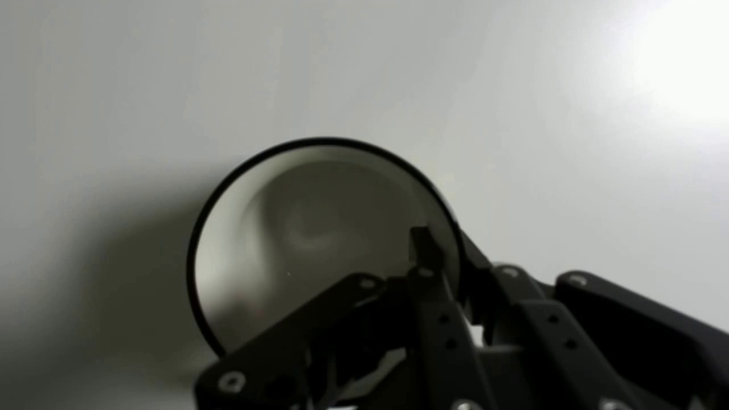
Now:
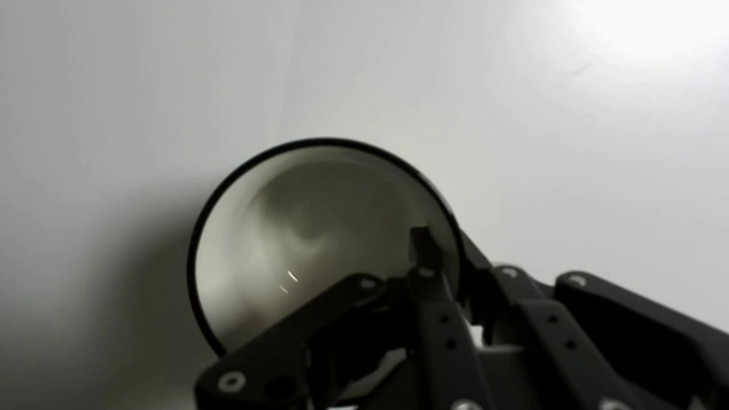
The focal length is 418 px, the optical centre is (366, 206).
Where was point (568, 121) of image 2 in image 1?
out of view
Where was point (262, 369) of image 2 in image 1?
on the gripper
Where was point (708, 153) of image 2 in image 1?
out of view
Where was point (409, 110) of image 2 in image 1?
hidden
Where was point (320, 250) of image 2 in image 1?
moved
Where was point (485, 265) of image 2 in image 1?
on the gripper
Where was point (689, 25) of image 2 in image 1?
out of view
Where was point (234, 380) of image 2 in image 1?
on the gripper
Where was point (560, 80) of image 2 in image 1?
out of view
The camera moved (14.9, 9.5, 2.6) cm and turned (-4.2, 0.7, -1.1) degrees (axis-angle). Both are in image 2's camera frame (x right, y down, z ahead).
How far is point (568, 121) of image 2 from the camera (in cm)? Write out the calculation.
Match in image 1: out of view, so can't triangulate
Estimated depth ≈ 22.0 cm
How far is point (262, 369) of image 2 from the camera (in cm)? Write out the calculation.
Match in image 1: it moves with the camera, so can't triangulate
Estimated depth ≈ 8.8 cm
